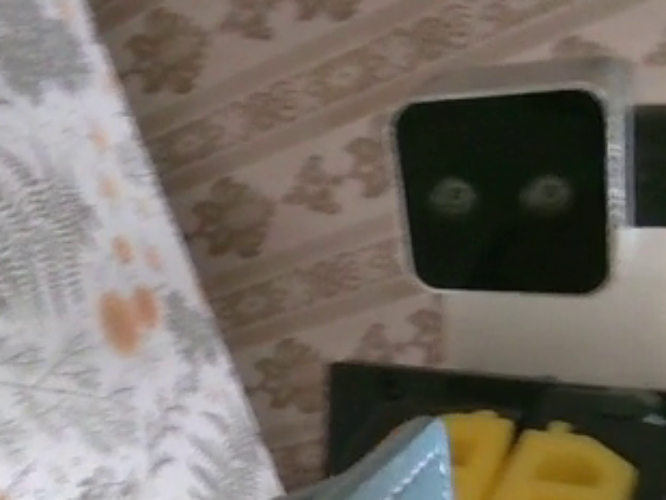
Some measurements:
nearer item, the surface at (54, 483) vs the surface at (98, 348) - the surface at (54, 483)
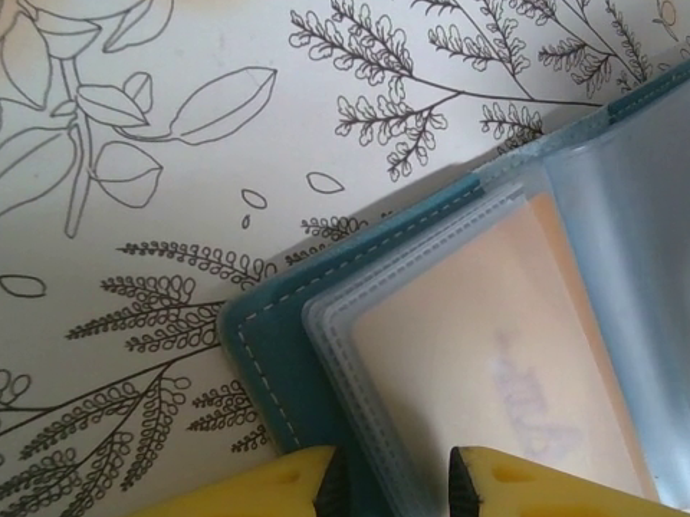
nearer item, the surface at (213, 229) vs the surface at (541, 38) - the surface at (213, 229)
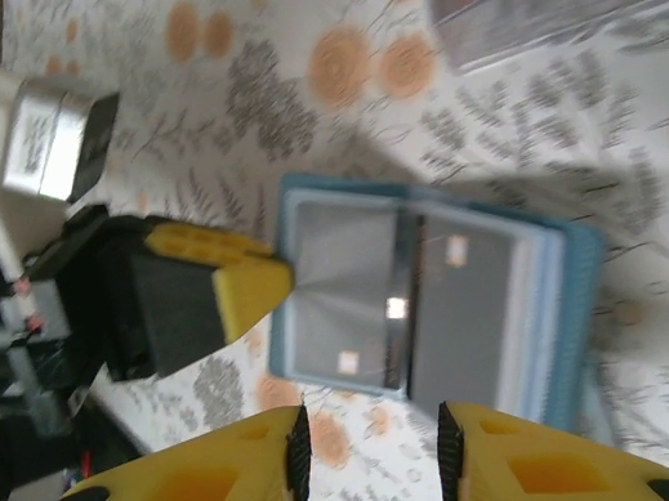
nearer item, the surface at (143, 410) vs the surface at (36, 344) - the surface at (36, 344)
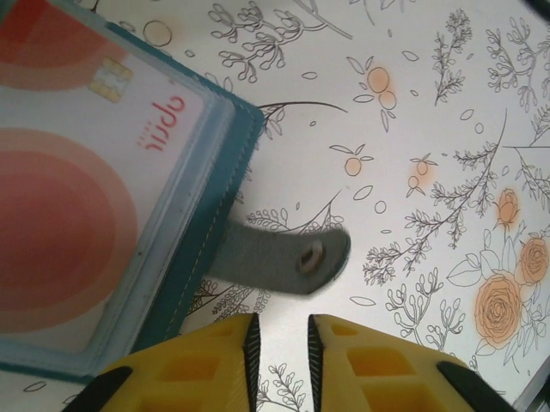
nearer item, the surface at (328, 25) vs the surface at (462, 257) - the surface at (328, 25)
